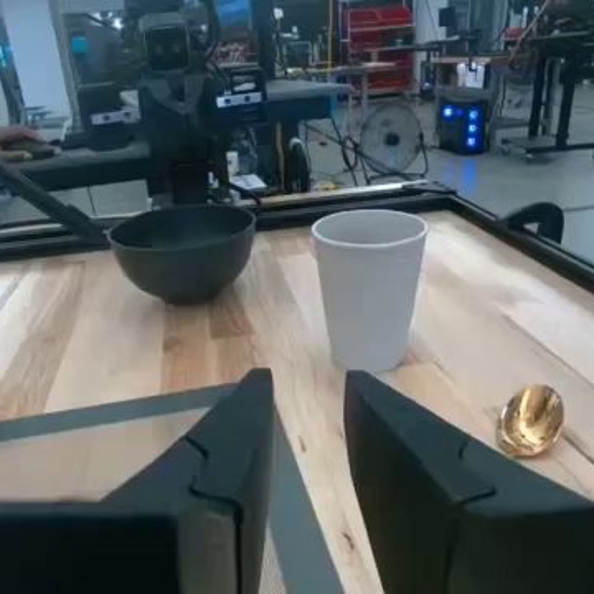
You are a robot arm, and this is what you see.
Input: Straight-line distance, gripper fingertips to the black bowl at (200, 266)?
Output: Approx. 15.9 inches
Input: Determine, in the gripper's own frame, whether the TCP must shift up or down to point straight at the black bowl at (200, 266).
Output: Down
